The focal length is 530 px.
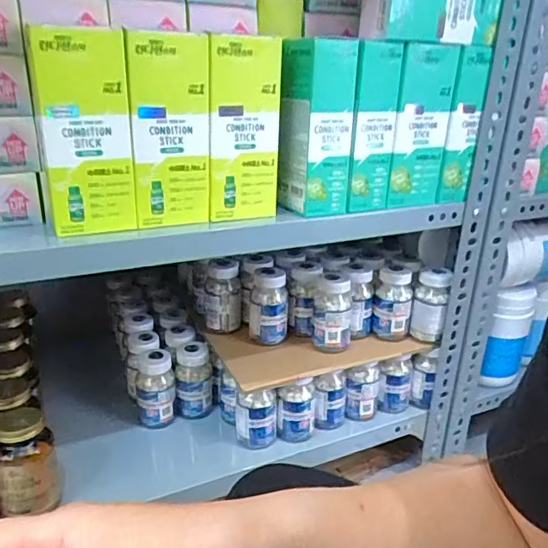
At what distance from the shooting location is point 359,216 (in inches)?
22.68

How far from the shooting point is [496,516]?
12.37 inches

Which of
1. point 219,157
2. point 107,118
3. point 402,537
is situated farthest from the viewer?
point 219,157

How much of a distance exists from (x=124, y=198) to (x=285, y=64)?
0.20 m

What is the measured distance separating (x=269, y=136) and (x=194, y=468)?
0.40m

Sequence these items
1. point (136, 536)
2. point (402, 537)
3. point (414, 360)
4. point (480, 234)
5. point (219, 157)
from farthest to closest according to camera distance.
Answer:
point (414, 360), point (480, 234), point (219, 157), point (402, 537), point (136, 536)

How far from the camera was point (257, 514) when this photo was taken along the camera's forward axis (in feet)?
0.83

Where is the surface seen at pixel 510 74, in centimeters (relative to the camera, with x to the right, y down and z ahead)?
(26.6, -22.4, 59.5)

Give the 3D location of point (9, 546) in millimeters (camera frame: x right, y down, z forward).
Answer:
(-112, 115, 223)

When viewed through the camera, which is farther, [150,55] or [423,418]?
[423,418]

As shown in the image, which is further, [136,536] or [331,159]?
[331,159]

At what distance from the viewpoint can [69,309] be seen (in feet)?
2.82

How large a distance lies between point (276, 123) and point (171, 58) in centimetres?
11.8

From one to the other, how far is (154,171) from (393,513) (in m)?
0.34

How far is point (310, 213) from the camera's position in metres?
0.55

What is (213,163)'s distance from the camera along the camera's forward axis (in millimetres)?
500

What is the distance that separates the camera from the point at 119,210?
47.9cm

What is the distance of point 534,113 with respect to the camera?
63.4cm

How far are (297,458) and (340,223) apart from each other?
0.994 feet

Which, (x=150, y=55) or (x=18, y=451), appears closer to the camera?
(x=150, y=55)

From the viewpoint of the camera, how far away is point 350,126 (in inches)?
20.99

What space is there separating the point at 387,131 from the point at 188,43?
0.724 ft

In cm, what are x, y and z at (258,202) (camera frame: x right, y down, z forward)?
(-1.6, -7.2, 53.8)
